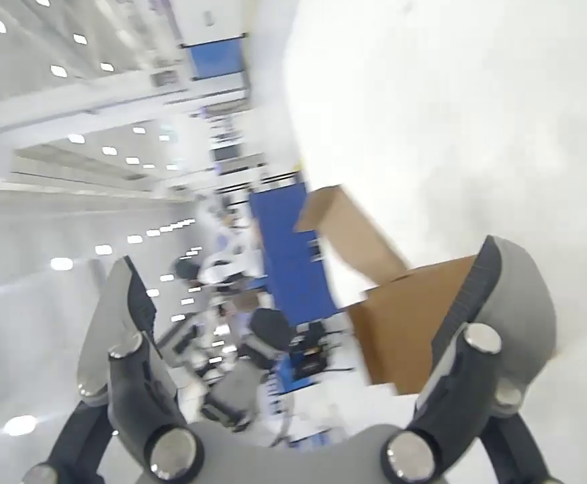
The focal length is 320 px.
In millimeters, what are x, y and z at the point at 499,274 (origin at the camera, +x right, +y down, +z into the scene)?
(54, 8, 83)

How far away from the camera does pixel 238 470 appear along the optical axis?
56 mm

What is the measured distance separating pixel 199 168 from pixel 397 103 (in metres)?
6.507

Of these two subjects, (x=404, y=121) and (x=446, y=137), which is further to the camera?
(x=404, y=121)

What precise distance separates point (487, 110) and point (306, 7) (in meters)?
0.435

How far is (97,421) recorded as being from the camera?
73 mm

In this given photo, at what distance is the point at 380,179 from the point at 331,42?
8.84 inches

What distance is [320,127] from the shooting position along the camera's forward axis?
2.002 feet

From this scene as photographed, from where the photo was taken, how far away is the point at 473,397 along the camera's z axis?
0.067 meters

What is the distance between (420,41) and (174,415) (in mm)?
328

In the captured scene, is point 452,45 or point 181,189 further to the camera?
point 181,189

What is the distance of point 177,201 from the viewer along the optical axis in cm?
667.5

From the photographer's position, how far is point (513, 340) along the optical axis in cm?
7.7

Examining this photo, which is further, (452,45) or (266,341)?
(266,341)

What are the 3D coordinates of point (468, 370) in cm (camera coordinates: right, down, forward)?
(3.9, 2.8, 7.1)

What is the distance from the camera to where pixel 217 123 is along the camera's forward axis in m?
6.095

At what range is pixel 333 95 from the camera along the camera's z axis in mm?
504
